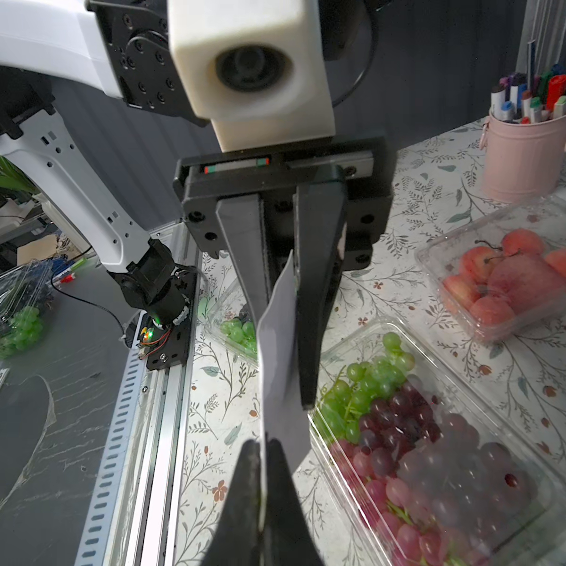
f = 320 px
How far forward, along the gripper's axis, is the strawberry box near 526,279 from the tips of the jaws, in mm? ~227mm
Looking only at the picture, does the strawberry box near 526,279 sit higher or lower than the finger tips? higher
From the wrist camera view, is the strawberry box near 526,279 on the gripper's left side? no
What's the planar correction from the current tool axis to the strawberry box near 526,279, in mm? right: 264mm, then down: 58mm
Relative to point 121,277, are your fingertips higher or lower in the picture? lower
